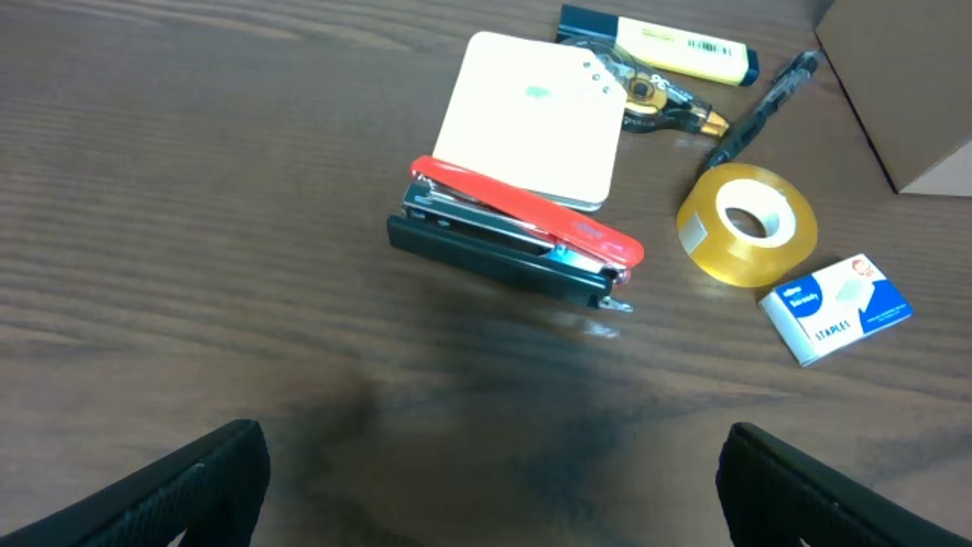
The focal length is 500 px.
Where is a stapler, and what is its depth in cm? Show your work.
Pixel: (477, 225)
Opposite edges: (403, 199), (629, 274)
Size in the image = √((629 - 403)² + (274 - 199)²) = 238 px
True size ≈ 9.7 cm
Depth = focal length × true size / size in the image = 500 × 9.7 / 238 = 20.4 cm
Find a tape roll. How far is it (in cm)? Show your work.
Pixel: (747, 260)
Opposite edges: (691, 190), (799, 262)
Size in the image = √((799 - 691)² + (262 - 190)²) = 130 px
True size ≈ 5.3 cm
Depth = focal length × true size / size in the image = 500 × 5.3 / 130 = 20.4 cm
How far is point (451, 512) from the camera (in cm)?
16.4
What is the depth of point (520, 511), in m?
0.17
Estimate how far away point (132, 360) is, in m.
0.18
